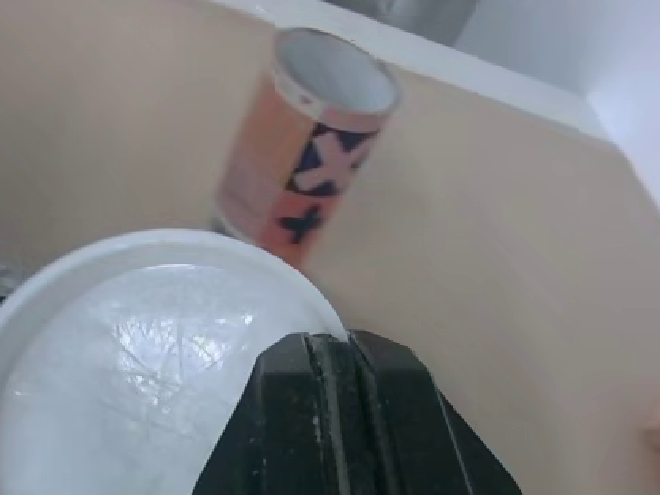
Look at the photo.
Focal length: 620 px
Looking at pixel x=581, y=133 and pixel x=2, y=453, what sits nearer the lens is pixel x=2, y=453.
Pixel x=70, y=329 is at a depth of 10.1 cm.
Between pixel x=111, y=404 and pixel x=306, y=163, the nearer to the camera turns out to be pixel x=111, y=404.
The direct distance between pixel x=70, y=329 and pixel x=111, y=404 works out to 1.4 cm.
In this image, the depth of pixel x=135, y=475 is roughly 9.6 cm.
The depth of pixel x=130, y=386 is 10.1 cm.
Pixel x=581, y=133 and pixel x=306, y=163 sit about 55.4 cm from each other.
